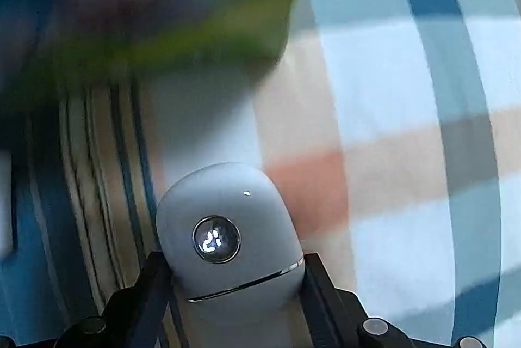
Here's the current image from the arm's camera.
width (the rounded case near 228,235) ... 41 millimetres.
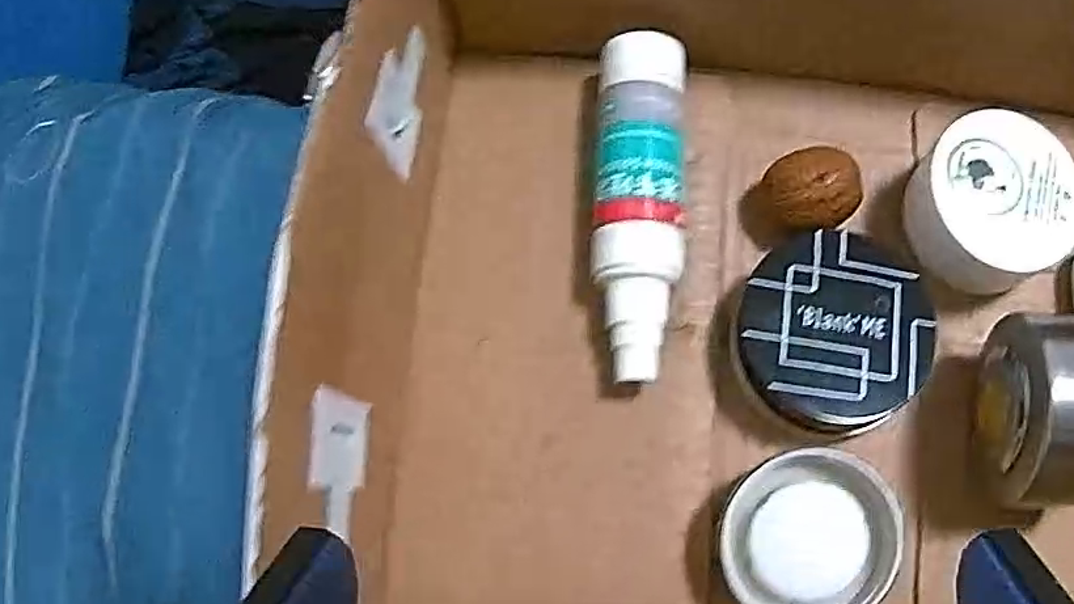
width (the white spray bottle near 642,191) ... 33 millimetres.
